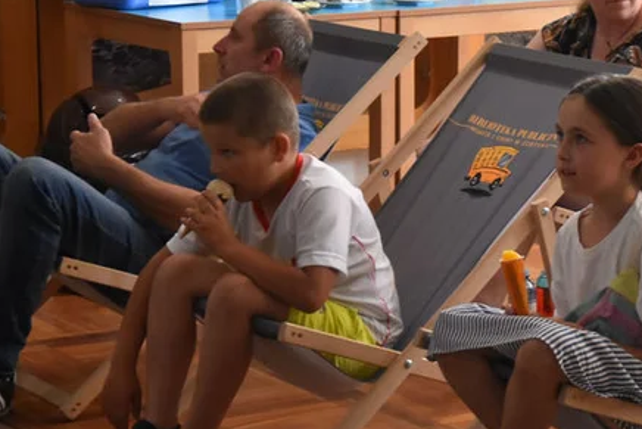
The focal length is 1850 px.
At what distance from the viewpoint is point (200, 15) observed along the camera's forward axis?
19.0ft

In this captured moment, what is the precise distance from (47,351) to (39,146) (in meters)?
1.42

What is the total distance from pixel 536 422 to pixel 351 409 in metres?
0.87

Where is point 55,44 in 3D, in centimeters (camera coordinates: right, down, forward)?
(-91, -58, 645)

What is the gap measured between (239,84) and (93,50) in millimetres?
3021

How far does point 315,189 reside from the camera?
3.66 meters

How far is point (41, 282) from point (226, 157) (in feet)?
2.61

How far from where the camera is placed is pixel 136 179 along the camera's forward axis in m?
4.12

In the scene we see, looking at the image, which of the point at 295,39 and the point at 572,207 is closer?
the point at 295,39

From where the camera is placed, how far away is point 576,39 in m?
4.95

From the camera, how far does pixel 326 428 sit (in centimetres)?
426

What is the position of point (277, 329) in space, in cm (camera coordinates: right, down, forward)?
(-8, 22, 352)

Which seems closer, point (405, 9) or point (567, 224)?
point (567, 224)

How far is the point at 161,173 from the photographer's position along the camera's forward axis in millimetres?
4317

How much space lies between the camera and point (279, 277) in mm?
3556

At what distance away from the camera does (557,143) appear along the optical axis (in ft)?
13.2

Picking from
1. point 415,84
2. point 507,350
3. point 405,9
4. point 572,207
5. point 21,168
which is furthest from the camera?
point 415,84

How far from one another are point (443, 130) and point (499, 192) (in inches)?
12.8

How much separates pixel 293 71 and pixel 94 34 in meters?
2.15

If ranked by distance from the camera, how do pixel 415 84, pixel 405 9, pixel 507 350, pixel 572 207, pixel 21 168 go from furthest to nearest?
1. pixel 415 84
2. pixel 405 9
3. pixel 572 207
4. pixel 21 168
5. pixel 507 350

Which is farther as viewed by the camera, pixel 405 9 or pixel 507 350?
pixel 405 9

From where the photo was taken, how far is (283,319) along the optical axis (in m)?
3.60

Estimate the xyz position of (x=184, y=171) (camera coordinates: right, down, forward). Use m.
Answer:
(-0.31, -0.10, 4.31)
